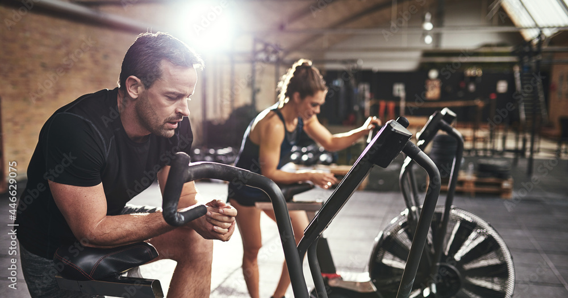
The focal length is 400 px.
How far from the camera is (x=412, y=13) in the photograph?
656 inches

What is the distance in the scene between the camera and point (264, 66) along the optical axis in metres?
13.2

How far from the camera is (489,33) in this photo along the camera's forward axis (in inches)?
665

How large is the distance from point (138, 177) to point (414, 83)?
17.2 metres

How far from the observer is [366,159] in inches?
42.1

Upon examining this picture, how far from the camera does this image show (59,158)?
1.15 meters

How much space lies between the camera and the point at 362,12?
1428 cm

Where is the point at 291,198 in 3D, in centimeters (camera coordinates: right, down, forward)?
(4, 25, 204)

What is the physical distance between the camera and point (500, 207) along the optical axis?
16.8ft

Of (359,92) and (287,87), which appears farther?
(359,92)

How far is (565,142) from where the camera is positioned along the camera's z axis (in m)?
11.0

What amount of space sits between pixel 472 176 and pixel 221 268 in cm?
429

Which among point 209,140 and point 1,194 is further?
point 209,140

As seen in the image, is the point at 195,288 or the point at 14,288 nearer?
the point at 195,288

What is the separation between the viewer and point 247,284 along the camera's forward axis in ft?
7.32

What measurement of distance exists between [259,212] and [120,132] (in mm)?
1041

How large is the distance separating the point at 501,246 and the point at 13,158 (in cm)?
707

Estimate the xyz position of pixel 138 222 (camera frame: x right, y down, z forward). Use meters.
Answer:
(-0.43, 0.22, 1.17)

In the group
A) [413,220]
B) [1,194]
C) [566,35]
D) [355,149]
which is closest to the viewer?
[413,220]

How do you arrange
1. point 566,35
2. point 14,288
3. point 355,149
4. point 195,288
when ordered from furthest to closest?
point 566,35 > point 355,149 > point 14,288 > point 195,288

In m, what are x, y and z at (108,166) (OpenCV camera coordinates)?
(-0.57, 0.06, 1.30)

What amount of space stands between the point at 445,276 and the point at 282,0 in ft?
32.5

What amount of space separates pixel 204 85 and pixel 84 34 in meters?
2.90
